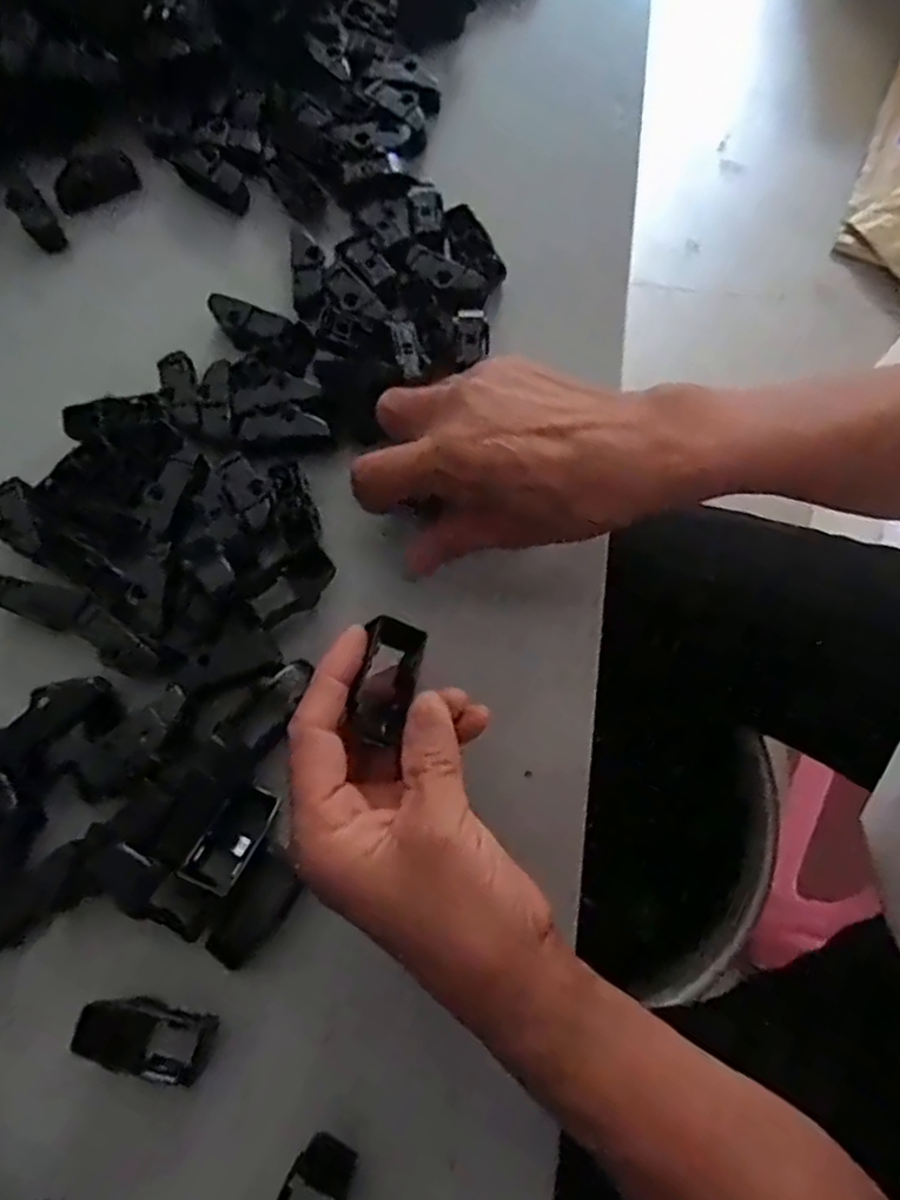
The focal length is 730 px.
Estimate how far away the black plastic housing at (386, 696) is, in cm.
28.1
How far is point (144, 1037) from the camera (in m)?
0.277
